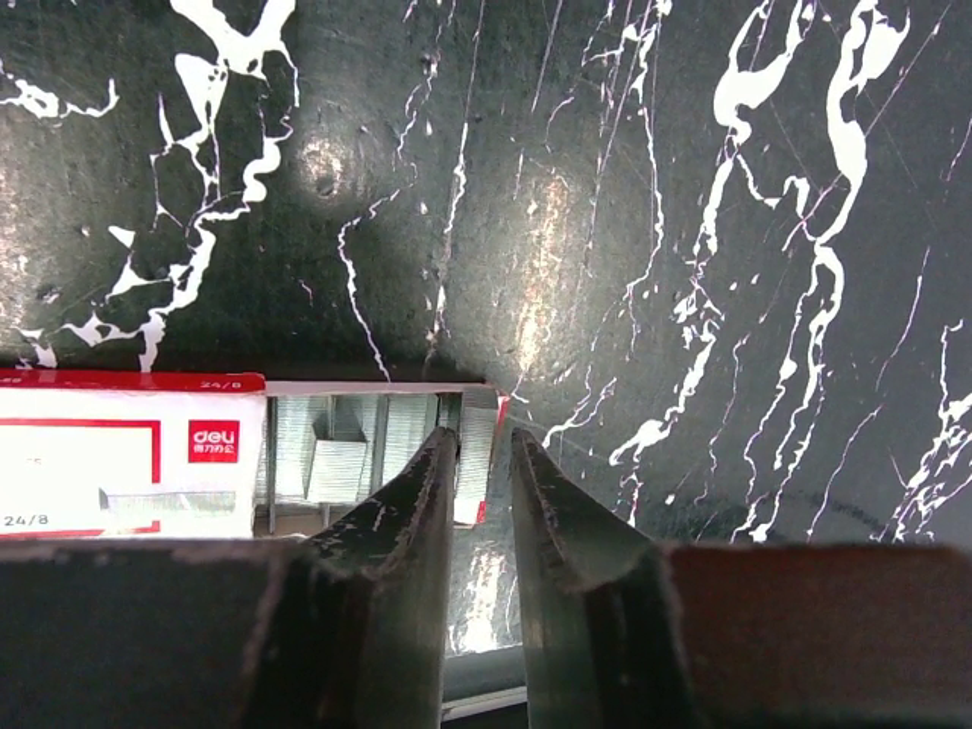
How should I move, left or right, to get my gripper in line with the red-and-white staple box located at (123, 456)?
left

